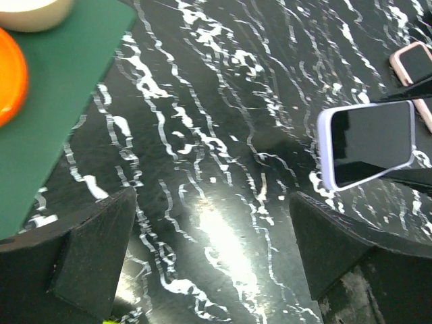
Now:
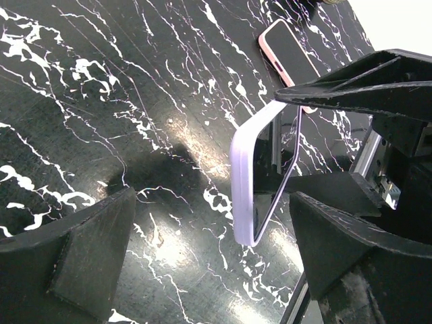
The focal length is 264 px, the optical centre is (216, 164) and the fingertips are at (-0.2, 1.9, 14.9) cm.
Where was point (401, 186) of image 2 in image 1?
out of view
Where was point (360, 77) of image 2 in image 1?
out of view
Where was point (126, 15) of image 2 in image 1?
[278, 25]
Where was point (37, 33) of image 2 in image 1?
[220, 31]
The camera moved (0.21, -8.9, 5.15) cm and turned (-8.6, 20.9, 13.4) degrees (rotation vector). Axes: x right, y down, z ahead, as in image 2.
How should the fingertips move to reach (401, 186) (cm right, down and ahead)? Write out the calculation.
Same point in image 1: out of view, so can't triangulate
Estimated depth ≈ 20.2 cm
Right of the camera ≈ 14.4 cm
Down from the camera ≈ 1.7 cm
Offset = (right, down, depth) − fingertips = (14.4, 1.7, 20.2) − (-0.2, 1.9, 14.9) = (14.6, -0.2, 5.3) cm
Is that point where the fingertips would close? no
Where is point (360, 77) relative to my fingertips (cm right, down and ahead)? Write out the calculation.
Same point in image 1: out of view, so can't triangulate
Estimated depth ≈ 16.7 cm
Right of the camera = (x − centre x) × depth ÷ focal length = (360 − 216) × 16.7 ÷ 264 = 9.1 cm
Down from the camera = (y − centre y) × depth ÷ focal length = (77 − 164) × 16.7 ÷ 264 = -5.5 cm
Offset = (right, down, depth) − fingertips = (9.1, -5.5, 16.7) − (-0.2, 1.9, 14.9) = (9.3, -7.4, 1.8) cm
Is that point where the fingertips would close? no
